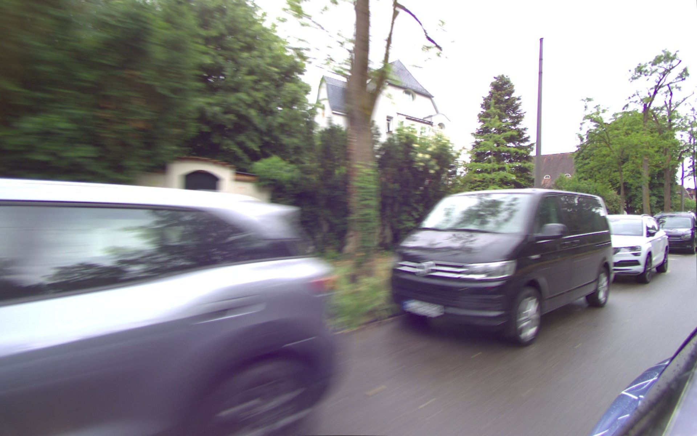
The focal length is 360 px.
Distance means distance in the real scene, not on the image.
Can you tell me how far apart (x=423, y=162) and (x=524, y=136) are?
3446 cm

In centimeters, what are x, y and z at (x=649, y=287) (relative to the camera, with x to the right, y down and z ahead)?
(659, 153, 775)

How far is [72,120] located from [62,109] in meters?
0.64

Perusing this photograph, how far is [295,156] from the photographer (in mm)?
16371

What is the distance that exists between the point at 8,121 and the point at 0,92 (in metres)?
0.53

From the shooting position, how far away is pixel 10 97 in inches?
209

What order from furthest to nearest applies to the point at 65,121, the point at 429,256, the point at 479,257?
1. the point at 65,121
2. the point at 429,256
3. the point at 479,257

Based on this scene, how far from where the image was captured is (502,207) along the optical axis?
7.20m

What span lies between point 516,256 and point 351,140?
351 centimetres

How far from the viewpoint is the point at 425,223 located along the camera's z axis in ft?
18.5

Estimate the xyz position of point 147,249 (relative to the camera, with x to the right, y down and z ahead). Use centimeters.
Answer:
(-100, 17, 184)

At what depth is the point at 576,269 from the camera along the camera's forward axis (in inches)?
204

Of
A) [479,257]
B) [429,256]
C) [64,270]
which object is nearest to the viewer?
[64,270]

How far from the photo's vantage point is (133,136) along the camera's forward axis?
653 centimetres

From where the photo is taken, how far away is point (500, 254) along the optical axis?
161 inches

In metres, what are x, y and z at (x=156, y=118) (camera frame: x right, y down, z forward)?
(-3.61, -1.76, 6.95)

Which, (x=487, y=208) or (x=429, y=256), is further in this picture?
(x=487, y=208)

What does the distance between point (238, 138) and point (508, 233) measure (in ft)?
38.9

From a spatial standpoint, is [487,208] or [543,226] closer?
[543,226]

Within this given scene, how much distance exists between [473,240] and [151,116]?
5939 mm

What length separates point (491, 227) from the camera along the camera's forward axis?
4587 mm

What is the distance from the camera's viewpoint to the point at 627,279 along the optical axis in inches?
337

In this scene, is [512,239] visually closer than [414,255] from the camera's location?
Yes
